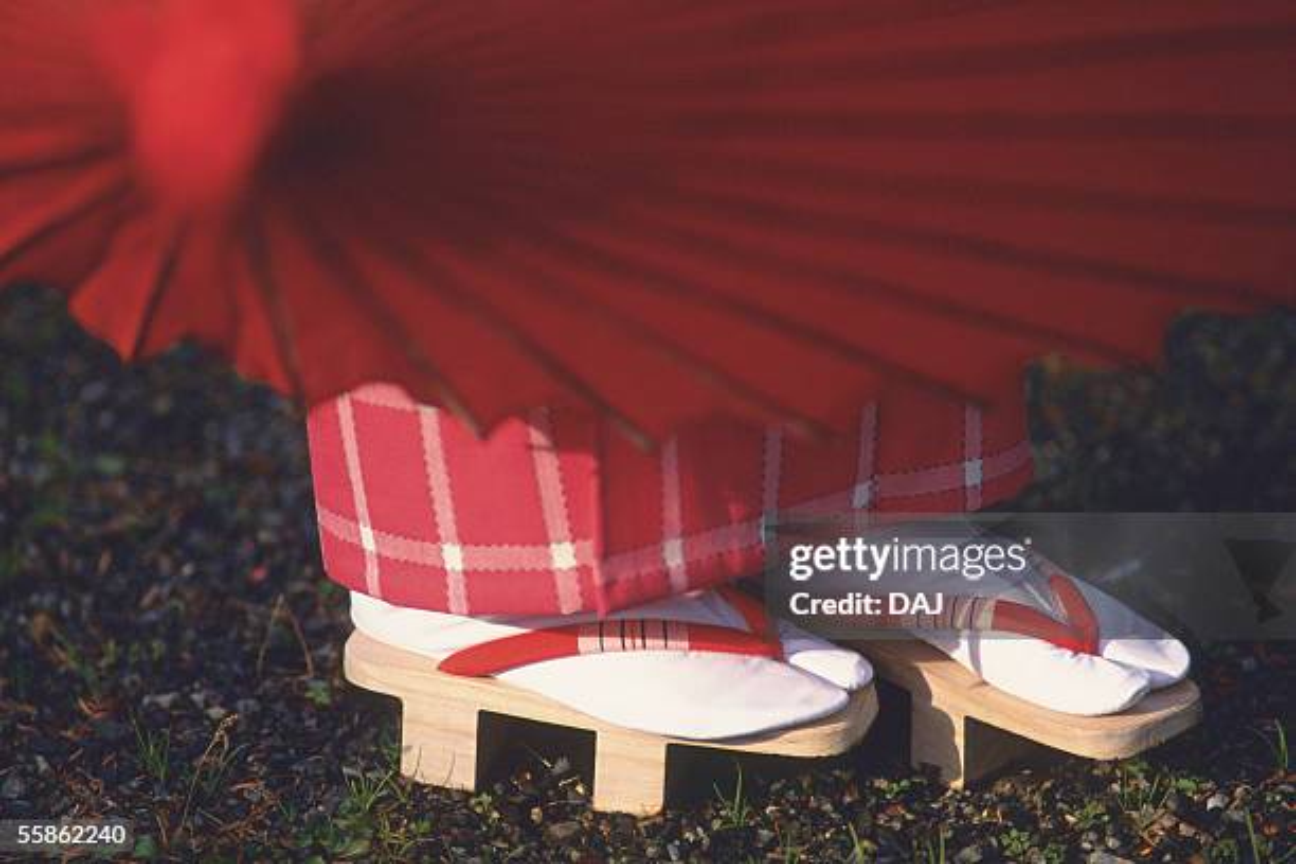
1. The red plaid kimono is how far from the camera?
From the viewpoint of this photo, the red plaid kimono is 1.30 meters away.
